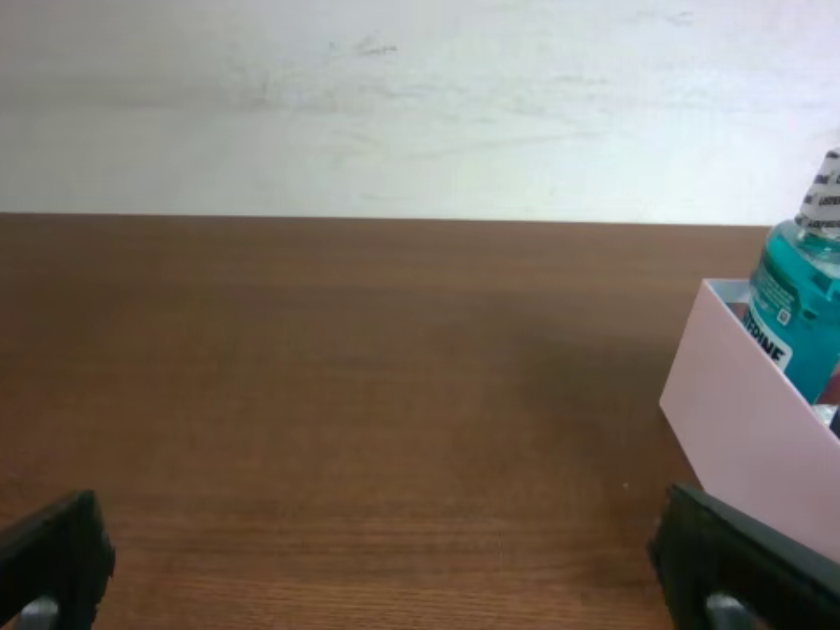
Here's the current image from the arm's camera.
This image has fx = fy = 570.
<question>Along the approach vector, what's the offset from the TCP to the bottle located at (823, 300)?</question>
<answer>14.6 cm</answer>
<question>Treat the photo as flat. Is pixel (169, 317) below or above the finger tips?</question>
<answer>Above</answer>
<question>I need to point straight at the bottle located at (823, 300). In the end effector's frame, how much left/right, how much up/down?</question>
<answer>Right by 18.4 cm, then down by 2.6 cm</answer>
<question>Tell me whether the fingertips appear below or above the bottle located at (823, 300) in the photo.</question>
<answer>Below</answer>
